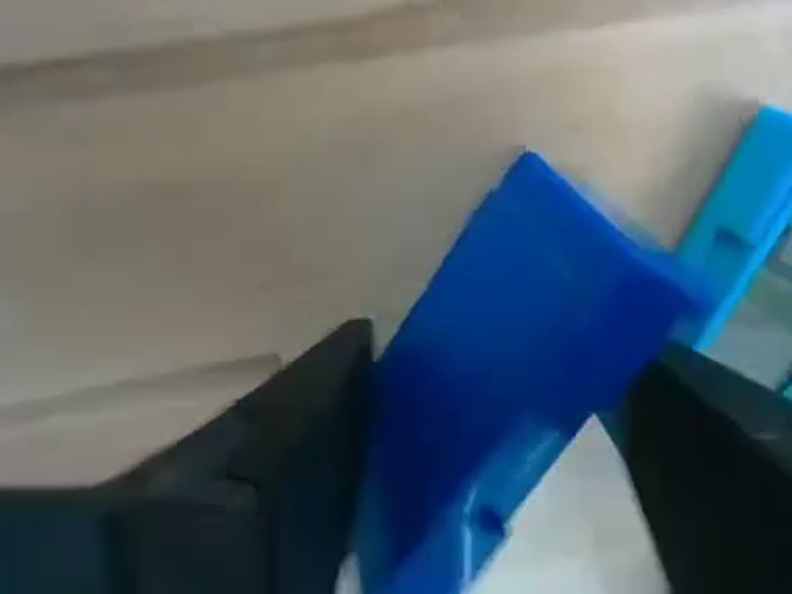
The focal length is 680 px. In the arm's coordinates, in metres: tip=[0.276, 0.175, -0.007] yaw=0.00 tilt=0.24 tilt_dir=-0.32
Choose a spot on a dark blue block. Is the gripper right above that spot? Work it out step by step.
Dark blue block: at (553, 304)
Spot straight below the gripper: (494, 344)
Gap right in the image ≈ 0.000 m
Gap up in the image ≈ 0.020 m
Image right, in the arm's axes = (cos(yaw), sin(yaw)) = (cos(0.00), sin(0.00)) = (1.000, 0.000)
Image up, in the arm's axes = (-sin(yaw), cos(yaw)) = (0.000, 1.000)
Move = gap right · image right + gap up · image up = 0.000 · (1.000, 0.000) + 0.020 · (0.000, 1.000) = (0.000, 0.020) m
Target = tip + move = (0.276, 0.175) + (0.000, 0.020) = (0.276, 0.195) m
Distance to move = √(0.000² + 0.020²) = 0.02000 m
Lined up (within 0.02 m)? 0.02000 ≥ 0.02, so no
